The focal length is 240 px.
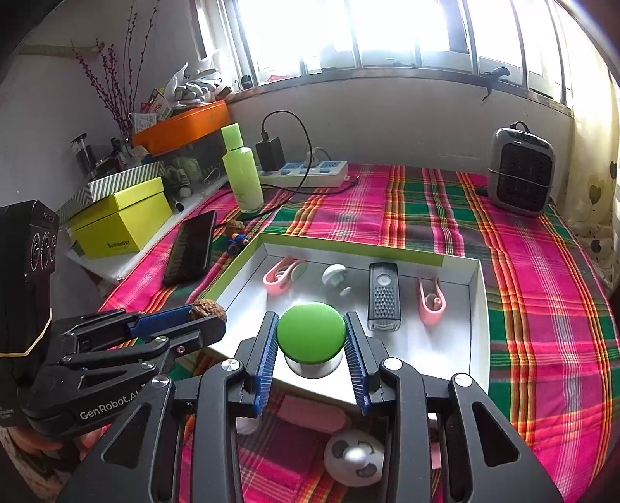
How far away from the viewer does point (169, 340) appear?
11.2cm

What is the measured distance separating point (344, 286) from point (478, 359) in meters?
0.145

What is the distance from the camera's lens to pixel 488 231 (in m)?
0.255

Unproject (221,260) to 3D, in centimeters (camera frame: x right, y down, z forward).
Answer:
(-11.8, 0.2, 30.8)

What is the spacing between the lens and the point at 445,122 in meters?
0.405

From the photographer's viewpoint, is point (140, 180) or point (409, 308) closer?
point (409, 308)

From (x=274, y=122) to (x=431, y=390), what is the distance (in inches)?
25.74

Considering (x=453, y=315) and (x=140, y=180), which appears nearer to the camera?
(x=453, y=315)

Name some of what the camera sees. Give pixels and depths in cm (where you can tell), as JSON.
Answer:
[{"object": "small heater", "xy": [519, 172]}, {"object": "white knob", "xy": [335, 275], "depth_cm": 22.1}, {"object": "green-topped white jar", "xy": [311, 341], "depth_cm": 10.5}]

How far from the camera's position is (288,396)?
0.482ft

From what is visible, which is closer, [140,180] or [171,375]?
[171,375]

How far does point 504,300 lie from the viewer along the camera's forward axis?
0.177m

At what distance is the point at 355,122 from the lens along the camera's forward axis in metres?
0.491

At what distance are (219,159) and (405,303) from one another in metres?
0.594

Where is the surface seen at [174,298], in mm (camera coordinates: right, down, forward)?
(-172, 49, 270)

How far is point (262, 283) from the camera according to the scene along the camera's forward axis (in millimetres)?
259

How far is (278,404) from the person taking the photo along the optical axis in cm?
15.8

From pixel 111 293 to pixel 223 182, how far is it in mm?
388
